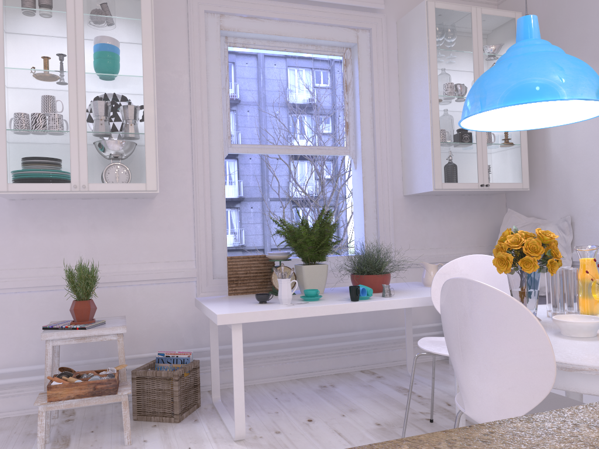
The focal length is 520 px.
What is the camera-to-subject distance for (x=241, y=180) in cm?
689

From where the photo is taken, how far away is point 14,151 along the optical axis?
2.68m

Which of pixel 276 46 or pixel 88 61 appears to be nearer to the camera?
pixel 88 61

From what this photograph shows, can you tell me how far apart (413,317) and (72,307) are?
238cm

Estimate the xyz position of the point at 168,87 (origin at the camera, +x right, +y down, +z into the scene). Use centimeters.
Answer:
(-84, -88, 334)

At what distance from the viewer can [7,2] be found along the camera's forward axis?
2688 millimetres

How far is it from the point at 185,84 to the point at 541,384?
2.82 m

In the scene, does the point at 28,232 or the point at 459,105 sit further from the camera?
the point at 459,105

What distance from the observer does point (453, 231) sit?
402cm

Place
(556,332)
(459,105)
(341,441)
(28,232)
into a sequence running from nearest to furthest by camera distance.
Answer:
(556,332) < (341,441) < (28,232) < (459,105)

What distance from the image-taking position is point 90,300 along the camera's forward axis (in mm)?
2695

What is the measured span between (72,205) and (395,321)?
7.70ft

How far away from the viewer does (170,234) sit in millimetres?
3313

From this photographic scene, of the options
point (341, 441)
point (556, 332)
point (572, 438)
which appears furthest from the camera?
point (341, 441)

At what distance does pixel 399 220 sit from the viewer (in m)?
3.87

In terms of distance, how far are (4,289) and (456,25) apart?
3355 mm

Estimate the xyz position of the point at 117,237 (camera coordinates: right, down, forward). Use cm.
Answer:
(-112, 8, 321)

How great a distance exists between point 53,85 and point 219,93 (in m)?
1.07

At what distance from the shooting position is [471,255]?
258 centimetres

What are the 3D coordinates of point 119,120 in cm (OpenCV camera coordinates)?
(-99, -57, 285)

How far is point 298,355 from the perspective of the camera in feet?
11.7

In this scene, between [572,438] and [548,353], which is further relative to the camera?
[548,353]

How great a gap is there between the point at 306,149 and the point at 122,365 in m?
1.96
